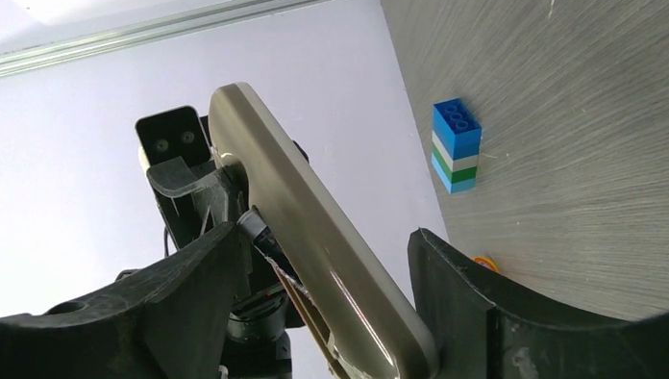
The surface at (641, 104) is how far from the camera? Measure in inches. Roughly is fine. 9 inches
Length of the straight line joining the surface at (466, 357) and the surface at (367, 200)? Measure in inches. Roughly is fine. 27 inches
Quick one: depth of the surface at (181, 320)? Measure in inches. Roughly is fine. 4 inches
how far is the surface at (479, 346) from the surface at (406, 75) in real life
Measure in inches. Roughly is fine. 26 inches
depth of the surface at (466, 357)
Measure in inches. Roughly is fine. 3 inches
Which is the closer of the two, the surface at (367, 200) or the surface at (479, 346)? the surface at (479, 346)
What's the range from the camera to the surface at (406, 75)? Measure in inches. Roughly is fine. 27 inches
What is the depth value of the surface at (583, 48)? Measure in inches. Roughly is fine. 11 inches
